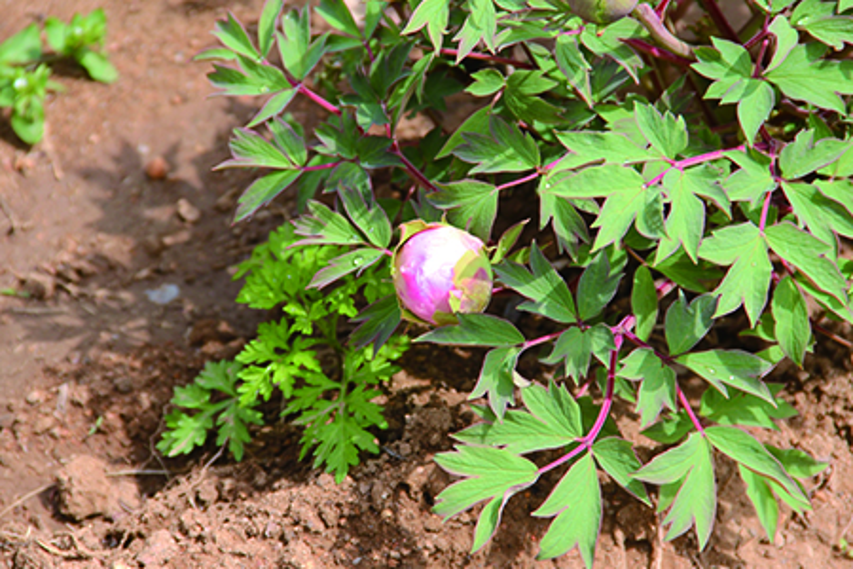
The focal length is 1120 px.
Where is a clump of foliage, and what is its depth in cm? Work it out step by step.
Pixel: (292, 363)
Edges: (234, 456), (368, 270)
Size in the image = √((368 - 234)² + (456 - 270)²) = 229 px
Real size ≈ 12.5 cm
Depth = focal length · real size / size in the image = 1120 · 12.5 / 229 = 61.1 cm
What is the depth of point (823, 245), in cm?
47.9
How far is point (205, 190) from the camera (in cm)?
75.5
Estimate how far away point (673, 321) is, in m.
0.504
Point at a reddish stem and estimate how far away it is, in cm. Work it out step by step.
Pixel: (490, 57)
Edges: (442, 50), (535, 67)
Size in the image = √((535 - 442)² + (67 - 50)²) = 95 px
Real size ≈ 4.8 cm
Depth = focal length · real size / size in the image = 1120 · 4.8 / 95 = 56.6 cm
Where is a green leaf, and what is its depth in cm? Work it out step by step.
Pixel: (531, 423)
Edges: (457, 439), (579, 410)
Size in the image = √((579 - 457)² + (439 - 410)²) = 125 px
Real size ≈ 5.6 cm
Depth = focal length · real size / size in the image = 1120 · 5.6 / 125 = 50.2 cm
